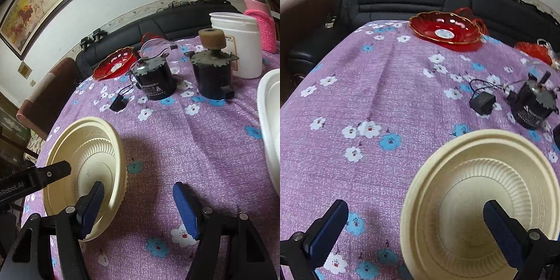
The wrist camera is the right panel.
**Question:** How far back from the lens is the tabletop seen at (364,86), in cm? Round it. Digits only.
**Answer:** 21

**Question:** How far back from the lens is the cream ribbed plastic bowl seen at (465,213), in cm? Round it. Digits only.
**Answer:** 14

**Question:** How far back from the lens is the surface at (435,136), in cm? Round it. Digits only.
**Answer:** 18

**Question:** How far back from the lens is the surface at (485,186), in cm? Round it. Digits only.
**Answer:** 15

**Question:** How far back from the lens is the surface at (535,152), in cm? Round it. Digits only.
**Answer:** 12

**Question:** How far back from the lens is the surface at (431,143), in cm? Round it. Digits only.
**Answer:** 18

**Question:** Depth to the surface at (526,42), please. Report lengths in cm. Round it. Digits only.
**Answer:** 86

